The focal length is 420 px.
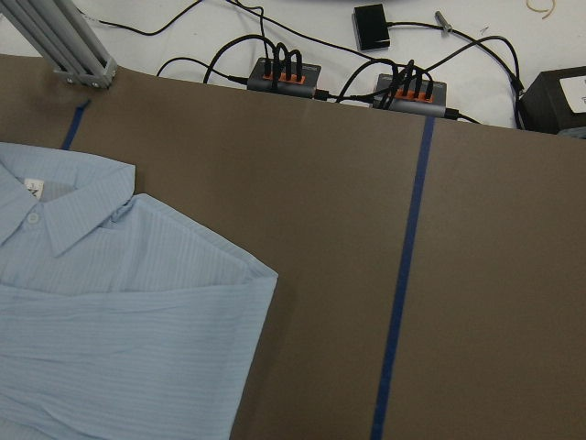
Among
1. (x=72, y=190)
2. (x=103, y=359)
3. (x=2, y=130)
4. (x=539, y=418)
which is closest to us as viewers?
(x=539, y=418)

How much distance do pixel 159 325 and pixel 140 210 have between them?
124mm

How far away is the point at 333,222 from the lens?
440 mm

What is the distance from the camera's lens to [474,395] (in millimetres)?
380

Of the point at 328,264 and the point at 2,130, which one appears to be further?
the point at 2,130

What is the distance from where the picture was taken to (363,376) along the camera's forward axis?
0.39 meters

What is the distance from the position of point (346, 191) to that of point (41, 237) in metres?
0.33

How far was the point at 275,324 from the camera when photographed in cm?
41.2

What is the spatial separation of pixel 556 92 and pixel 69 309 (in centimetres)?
59.8

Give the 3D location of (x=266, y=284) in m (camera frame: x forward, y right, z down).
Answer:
(0.407, -0.026, 0.063)

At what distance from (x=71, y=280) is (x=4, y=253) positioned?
0.09 metres

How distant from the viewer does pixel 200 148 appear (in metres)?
0.48

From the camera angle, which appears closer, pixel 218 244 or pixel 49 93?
pixel 218 244

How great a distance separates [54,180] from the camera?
47.5 cm

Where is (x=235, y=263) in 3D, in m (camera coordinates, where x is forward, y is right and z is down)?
(0.430, -0.059, 0.046)

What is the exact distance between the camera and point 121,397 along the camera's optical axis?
398 millimetres

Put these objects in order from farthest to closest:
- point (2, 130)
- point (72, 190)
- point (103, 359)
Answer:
point (2, 130)
point (72, 190)
point (103, 359)

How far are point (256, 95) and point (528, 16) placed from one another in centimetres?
43.9

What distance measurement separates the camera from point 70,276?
1.449 feet

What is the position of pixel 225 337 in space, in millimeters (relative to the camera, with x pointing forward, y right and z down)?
(406, -66, 114)

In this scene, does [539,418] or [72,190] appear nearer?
[539,418]

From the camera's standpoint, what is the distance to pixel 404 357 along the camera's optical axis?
0.39m

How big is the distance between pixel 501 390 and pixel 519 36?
1.636 feet
